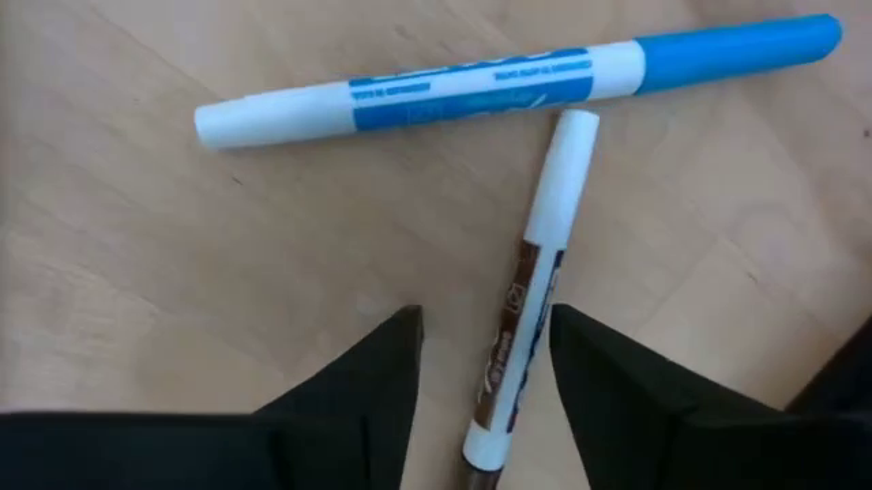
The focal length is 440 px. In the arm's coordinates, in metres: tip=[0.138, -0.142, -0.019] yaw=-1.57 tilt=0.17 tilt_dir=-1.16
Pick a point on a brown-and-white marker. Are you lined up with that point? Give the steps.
Brown-and-white marker: at (525, 293)
Spot straight below the gripper: (481, 321)
Error right in the image ≈ 0.007 m
Error up in the image ≈ 0.011 m
Image right, in the arm's axes = (cos(yaw), sin(yaw)) = (cos(-1.57), sin(-1.57)) = (0.001, -1.000)
Image up, in the arm's axes = (-sin(yaw), cos(yaw)) = (1.000, 0.001)
Move = error right × image right + error up × image up = 0.007 × (0.001, -1.000) + 0.011 × (1.000, 0.001) = (0.011, -0.007) m
New position = tip + move = (0.138, -0.142) + (0.011, -0.007) = (0.149, -0.149) m
Distance to move = √(0.011² + (-0.007)²) = 0.013 m
Lined up (within 0.02 m)? 0.013 < 0.02, so yes
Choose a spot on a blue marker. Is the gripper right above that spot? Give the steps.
Blue marker: at (519, 75)
Spot straight below the gripper: (481, 321)
Error right in the image ≈ 0.003 m
Error up in the image ≈ 0.057 m
Image right, in the arm's axes = (cos(yaw), sin(yaw)) = (cos(-1.57), sin(-1.57)) = (0.001, -1.000)
Image up, in the arm's axes = (-sin(yaw), cos(yaw)) = (1.000, 0.001)
Move = error right × image right + error up × image up = 0.003 × (0.001, -1.000) + 0.057 × (1.000, 0.001) = (0.057, -0.003) m
New position = tip + move = (0.138, -0.142) + (0.057, -0.003) = (0.195, -0.145) m
Distance to move = √(0.057² + (-0.003)²) = 0.057 m
Lined up (within 0.02 m)? 0.057 ≥ 0.02, so no
